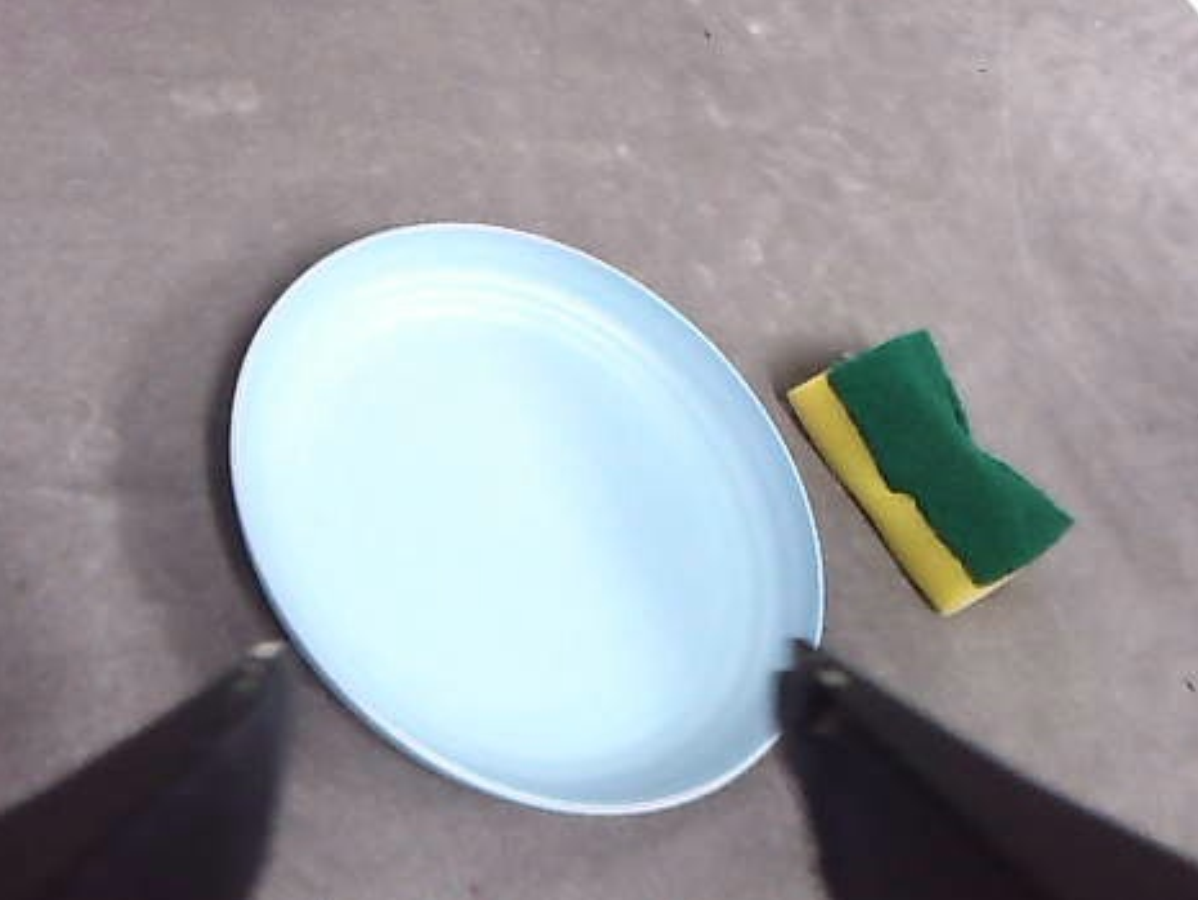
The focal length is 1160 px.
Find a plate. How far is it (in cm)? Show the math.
Location: (523, 513)
Opposite edges: (290, 285), (763, 758)
Span in the image = √((763 − 290)² + (758 − 285)²) = 669 px
Physical span ≈ 20.5 cm
Distance from the camera = focal length × physical span ÷ span in the image = 1160 × 20.5 ÷ 669 = 35.5 cm
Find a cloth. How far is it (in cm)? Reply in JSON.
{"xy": [934, 469], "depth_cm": 44.5}
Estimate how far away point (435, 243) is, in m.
0.40
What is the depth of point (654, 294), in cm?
42.9
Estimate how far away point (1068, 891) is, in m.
0.08
